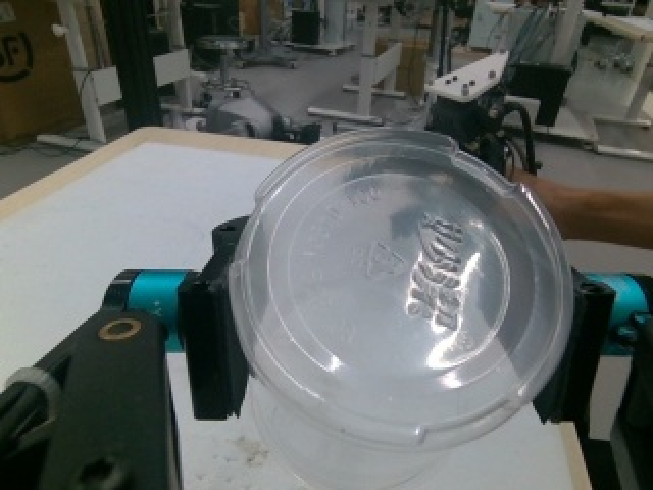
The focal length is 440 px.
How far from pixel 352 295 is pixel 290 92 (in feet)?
10.89

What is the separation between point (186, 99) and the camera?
2.73 m

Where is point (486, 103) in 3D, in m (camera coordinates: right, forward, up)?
(0.125, 0.342, 0.111)

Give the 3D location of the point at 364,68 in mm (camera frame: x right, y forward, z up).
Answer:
(221, 2575, 1030)

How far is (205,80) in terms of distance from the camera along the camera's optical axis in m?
3.03

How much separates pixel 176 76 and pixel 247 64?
151.7cm

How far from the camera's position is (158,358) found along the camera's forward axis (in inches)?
2.53

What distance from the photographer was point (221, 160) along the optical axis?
593mm

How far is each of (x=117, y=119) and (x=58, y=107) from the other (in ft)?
0.92

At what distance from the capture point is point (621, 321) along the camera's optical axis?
81 millimetres

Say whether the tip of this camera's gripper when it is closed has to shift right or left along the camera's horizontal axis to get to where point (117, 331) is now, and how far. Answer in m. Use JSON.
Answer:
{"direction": "left", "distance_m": 0.044}

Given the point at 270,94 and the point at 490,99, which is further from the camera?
the point at 270,94

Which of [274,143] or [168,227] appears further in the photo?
[274,143]

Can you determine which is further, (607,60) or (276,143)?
(607,60)

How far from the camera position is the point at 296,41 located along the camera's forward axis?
14.635ft

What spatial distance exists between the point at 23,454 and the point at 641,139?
3736 millimetres

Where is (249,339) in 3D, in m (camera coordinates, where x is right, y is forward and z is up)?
(-0.013, 0.079, -0.017)

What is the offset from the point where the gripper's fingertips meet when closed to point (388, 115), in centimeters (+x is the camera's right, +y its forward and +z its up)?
(38.5, 270.0, 83.3)

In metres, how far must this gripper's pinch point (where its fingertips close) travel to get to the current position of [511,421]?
0.22

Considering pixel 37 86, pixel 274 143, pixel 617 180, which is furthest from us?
pixel 617 180

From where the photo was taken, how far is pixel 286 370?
7.8 cm

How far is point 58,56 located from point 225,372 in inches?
105.99

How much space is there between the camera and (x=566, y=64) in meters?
2.96

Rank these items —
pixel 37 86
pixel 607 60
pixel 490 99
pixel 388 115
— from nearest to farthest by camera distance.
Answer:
pixel 490 99, pixel 37 86, pixel 388 115, pixel 607 60

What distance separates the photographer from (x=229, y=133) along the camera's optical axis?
1923 mm

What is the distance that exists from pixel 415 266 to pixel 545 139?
322.8cm

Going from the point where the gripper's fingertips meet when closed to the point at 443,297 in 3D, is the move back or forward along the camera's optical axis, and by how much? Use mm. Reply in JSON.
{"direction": "back", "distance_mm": 32}
